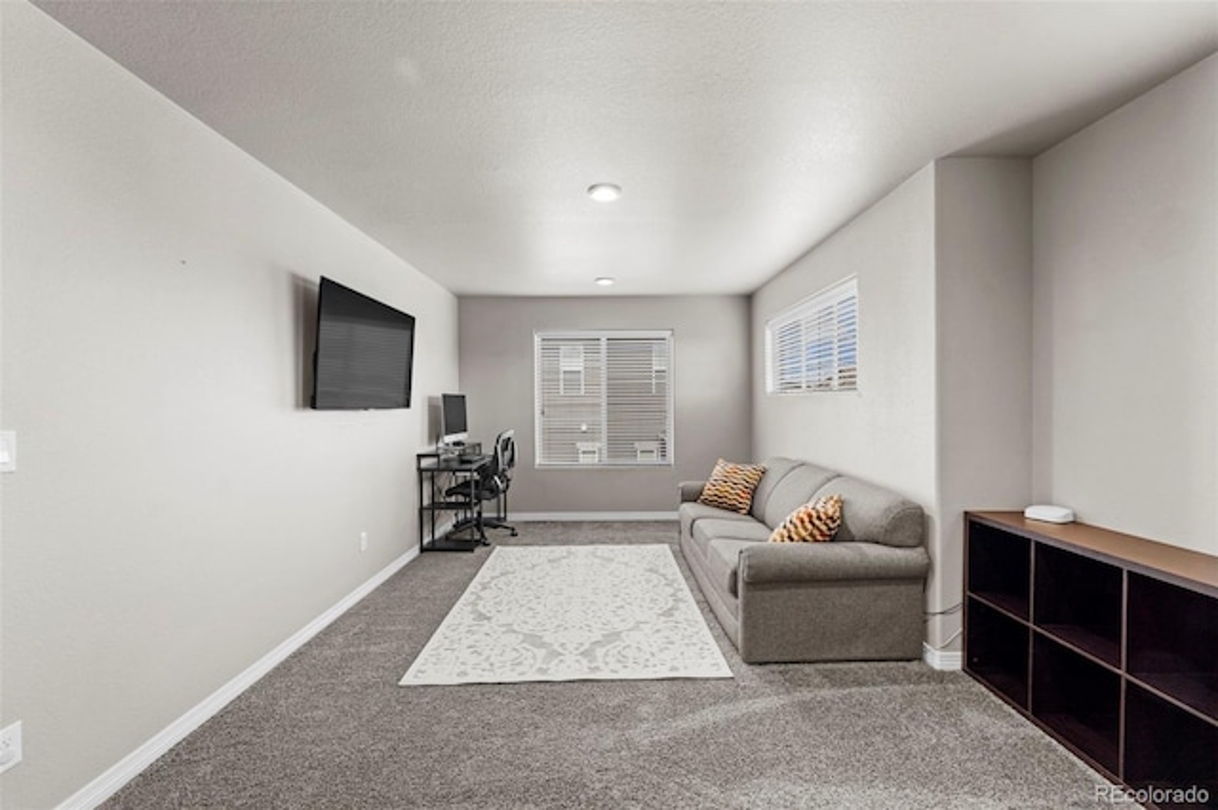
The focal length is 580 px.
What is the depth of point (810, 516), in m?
3.121
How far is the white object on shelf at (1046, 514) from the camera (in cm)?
254.2
